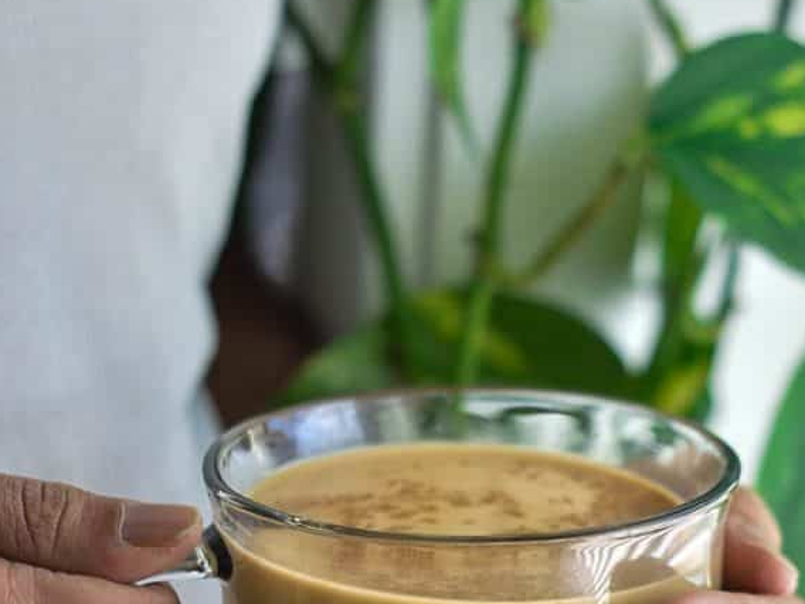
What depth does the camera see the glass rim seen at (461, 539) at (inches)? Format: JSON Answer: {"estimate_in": 17.3}
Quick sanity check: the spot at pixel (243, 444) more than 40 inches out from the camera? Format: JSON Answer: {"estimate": false}
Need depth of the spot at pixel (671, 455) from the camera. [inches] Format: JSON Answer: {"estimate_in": 21.0}
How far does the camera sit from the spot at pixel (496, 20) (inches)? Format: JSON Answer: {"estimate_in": 28.0}
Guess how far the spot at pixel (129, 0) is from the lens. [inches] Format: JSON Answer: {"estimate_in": 21.3}
